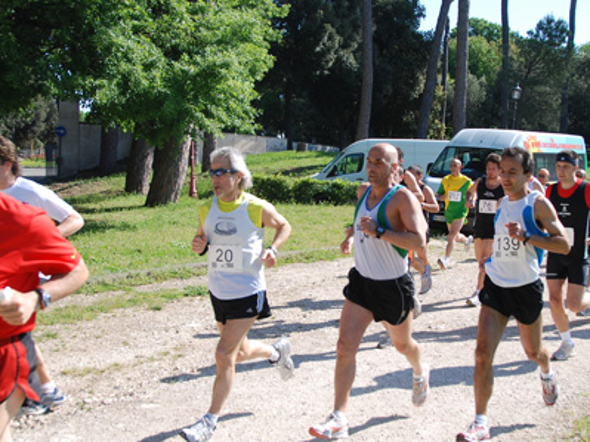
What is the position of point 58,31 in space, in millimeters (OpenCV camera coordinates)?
(-4784, -3849, 13991)

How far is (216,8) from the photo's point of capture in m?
17.1

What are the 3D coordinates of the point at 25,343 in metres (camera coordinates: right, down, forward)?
(-1.18, 0.54, 3.06)

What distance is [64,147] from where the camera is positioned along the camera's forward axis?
1320 inches

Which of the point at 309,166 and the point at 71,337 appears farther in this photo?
the point at 309,166

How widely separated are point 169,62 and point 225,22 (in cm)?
196

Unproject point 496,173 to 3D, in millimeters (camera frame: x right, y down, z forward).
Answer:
(2437, -574, 7933)

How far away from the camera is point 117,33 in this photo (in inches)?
557

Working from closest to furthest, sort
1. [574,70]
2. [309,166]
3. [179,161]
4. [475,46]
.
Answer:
[179,161]
[309,166]
[574,70]
[475,46]

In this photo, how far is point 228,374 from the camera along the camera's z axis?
4.42 metres

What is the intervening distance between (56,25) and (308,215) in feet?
25.8

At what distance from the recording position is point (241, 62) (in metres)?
17.2

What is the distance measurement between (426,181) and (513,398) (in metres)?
12.8

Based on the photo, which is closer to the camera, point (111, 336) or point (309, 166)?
point (111, 336)

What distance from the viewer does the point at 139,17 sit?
15.5m

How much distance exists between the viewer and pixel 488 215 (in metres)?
8.11

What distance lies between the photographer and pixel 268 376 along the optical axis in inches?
229

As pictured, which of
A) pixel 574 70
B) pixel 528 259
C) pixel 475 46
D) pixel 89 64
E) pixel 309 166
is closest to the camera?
pixel 528 259

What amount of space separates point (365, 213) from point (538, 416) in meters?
2.01

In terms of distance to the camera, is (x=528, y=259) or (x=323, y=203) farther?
(x=323, y=203)

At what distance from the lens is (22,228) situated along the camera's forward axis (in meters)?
2.85

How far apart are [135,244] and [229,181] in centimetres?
840

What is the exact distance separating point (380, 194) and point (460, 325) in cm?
359
